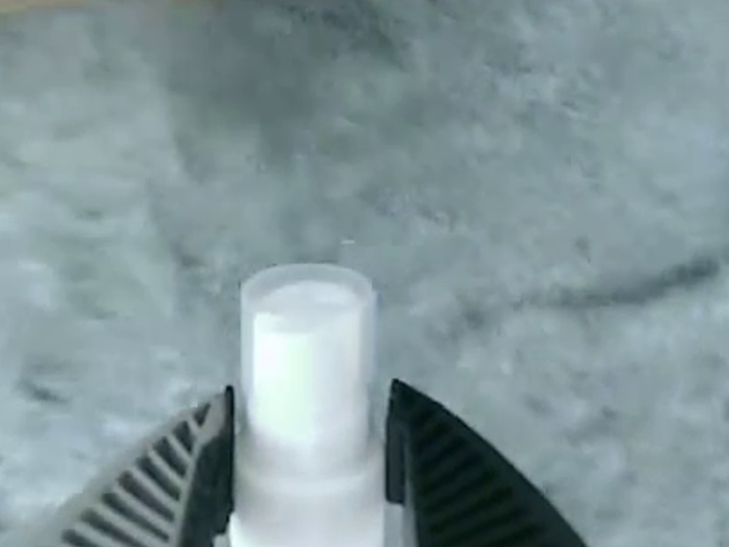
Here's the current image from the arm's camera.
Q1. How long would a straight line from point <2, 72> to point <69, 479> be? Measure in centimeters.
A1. ~10 centimeters.

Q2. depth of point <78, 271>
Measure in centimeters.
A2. ~19 centimeters.

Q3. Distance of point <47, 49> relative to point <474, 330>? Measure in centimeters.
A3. ~12 centimeters.

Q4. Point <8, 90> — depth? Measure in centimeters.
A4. ~19 centimeters.

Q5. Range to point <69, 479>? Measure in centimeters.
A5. ~20 centimeters.

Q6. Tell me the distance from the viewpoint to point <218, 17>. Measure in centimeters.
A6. ~19 centimeters.

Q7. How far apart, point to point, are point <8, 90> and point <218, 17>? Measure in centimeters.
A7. ~5 centimeters.

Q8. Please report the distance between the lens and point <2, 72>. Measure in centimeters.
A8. ~19 centimeters.

